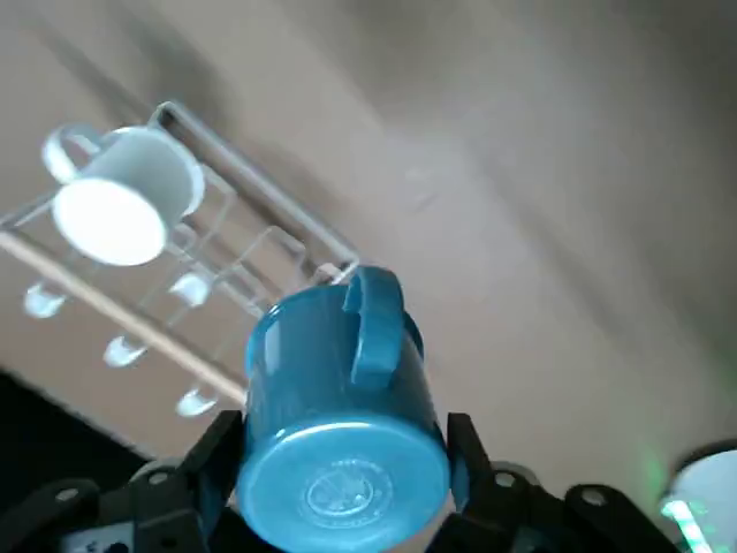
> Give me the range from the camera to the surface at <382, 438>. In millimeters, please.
123 millimeters.
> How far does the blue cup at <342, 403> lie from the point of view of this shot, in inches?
4.8 inches.
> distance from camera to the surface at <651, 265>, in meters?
0.425 meters.
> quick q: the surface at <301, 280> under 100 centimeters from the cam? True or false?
True.
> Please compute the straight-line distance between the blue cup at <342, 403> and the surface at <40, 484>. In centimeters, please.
72.3 centimeters.
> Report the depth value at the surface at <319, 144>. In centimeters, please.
40.2 centimeters.
